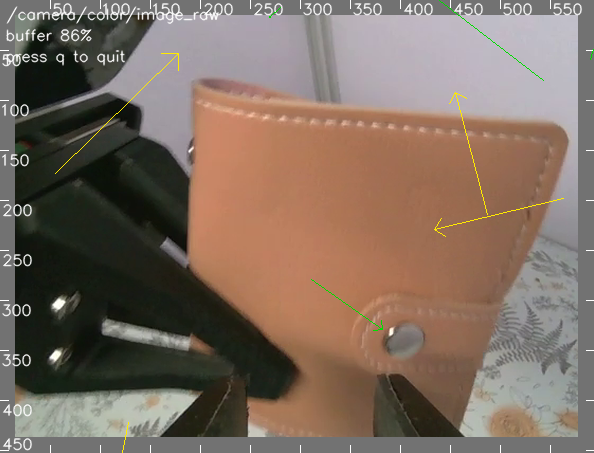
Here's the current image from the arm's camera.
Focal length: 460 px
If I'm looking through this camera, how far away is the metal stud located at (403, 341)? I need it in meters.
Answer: It's roughly 0.106 metres from the lens.
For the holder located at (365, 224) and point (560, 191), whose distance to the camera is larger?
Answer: Point (560, 191) is further away.
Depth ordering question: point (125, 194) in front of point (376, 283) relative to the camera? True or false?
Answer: False.
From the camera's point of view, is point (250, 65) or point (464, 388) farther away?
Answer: Point (250, 65).
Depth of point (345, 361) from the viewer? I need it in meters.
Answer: Approximately 0.116 metres.
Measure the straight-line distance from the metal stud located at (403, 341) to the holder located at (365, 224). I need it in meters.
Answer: It comes to 0.031 metres.
